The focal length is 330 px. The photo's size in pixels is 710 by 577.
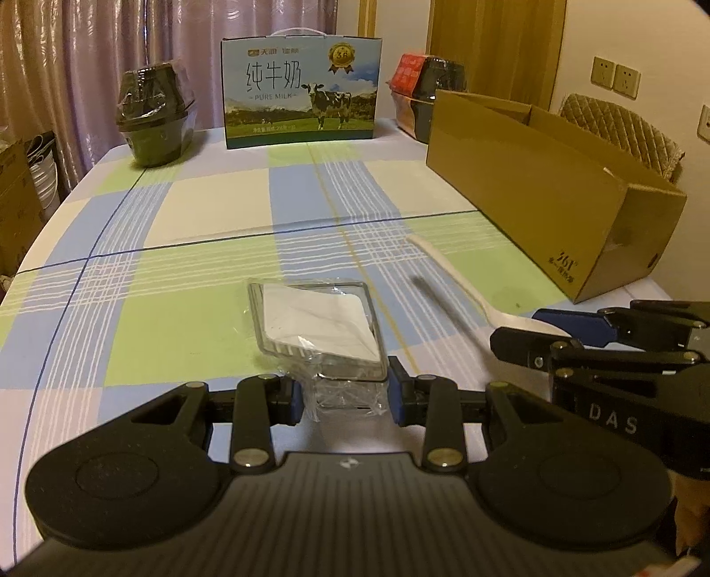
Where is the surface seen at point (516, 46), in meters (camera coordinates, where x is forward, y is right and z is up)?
(0.673, 0.475, 0.673)

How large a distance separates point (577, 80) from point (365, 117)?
2.493 ft

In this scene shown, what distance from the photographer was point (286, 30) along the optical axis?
1.079 metres

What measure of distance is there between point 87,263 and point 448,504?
1.259ft

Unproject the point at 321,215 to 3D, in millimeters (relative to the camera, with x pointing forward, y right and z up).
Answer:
(363, -31, 75)

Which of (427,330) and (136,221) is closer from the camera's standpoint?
(427,330)

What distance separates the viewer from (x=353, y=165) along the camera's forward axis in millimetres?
483

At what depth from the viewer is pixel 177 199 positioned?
38.2cm

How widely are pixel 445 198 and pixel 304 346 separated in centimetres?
34.8

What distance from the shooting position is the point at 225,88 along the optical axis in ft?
1.473

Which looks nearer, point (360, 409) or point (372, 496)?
point (372, 496)

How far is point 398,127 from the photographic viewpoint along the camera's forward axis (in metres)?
0.675

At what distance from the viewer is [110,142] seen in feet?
3.672

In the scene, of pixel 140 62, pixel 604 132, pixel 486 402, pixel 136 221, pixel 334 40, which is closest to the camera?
pixel 486 402

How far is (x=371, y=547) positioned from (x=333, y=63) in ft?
1.965

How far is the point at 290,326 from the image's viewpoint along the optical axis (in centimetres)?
14.3

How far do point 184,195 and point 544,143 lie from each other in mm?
430

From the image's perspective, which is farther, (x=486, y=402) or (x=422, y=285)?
(x=422, y=285)

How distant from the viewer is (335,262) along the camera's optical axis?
11.84 inches

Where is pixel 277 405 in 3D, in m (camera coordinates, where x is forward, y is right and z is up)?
(0.099, -0.023, -0.039)

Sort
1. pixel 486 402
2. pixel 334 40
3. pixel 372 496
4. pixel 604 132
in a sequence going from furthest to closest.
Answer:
pixel 604 132 → pixel 334 40 → pixel 486 402 → pixel 372 496

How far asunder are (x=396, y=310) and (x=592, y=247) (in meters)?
0.189

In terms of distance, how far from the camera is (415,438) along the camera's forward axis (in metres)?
0.174
